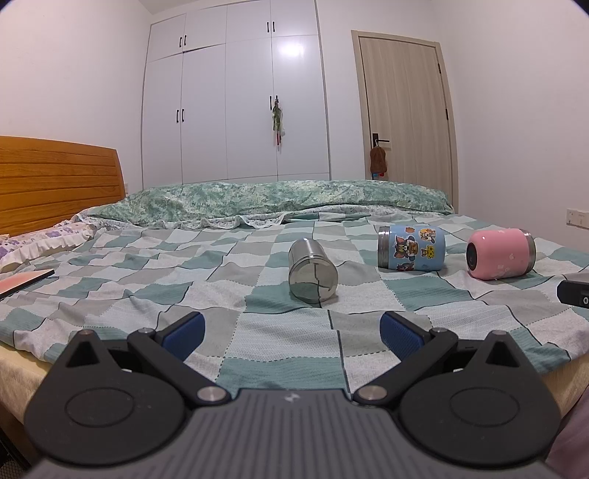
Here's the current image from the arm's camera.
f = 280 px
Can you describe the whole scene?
This is a bedroom seen from low over a bed with a checkered cover, with a green patterned cover bunched along its far side. Silver, blue and pink cup-like containers lie on the bed, and a black two-fingered gripper is at the bottom of the view. Behind the bed are a tall white wardrobe and a closed door.
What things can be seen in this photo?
In view are a bed with its covers, a wooden headboard, three cup-like containers, a wardrobe, a door and a black gripper.
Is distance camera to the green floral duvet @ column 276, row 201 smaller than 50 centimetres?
No
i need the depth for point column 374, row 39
196.3 centimetres
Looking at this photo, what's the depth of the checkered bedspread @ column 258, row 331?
26.6 centimetres
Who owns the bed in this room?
The photo can't tell us who owns the bed.
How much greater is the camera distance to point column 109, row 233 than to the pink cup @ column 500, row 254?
54.7 centimetres
